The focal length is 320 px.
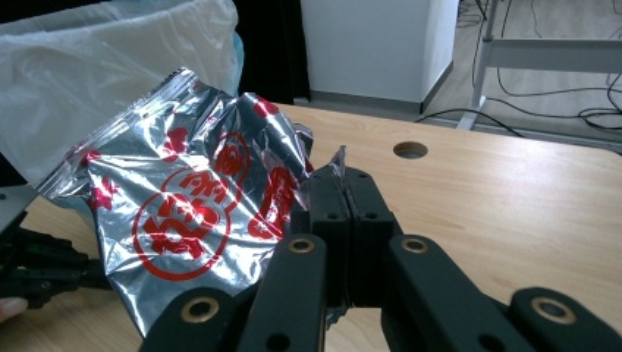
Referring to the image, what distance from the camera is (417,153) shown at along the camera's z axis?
0.472 m

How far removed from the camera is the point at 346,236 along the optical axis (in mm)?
80

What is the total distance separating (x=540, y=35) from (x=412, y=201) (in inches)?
111.11

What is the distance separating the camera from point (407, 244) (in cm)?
7.4

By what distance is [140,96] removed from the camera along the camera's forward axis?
22.2 cm

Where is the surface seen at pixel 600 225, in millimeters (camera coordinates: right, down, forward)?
(293, 50, 320)

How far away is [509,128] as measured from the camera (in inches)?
62.09

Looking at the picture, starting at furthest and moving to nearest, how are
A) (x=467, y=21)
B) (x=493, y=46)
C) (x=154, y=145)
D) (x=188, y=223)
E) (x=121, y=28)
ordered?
(x=467, y=21) → (x=493, y=46) → (x=121, y=28) → (x=154, y=145) → (x=188, y=223)

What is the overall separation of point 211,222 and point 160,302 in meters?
0.030

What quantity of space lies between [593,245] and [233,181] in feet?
1.153

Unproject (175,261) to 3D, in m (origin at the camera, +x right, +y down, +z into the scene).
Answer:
(-0.043, 0.027, 0.101)

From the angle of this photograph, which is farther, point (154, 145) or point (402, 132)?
point (402, 132)

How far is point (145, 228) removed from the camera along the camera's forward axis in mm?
108

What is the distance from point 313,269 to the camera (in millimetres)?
64

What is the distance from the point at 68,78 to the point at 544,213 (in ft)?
1.458

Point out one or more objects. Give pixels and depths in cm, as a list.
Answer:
- pale translucent bag [94, 66]: 20.4 cm

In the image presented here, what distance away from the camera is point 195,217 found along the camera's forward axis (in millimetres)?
112

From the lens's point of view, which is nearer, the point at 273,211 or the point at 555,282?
the point at 273,211
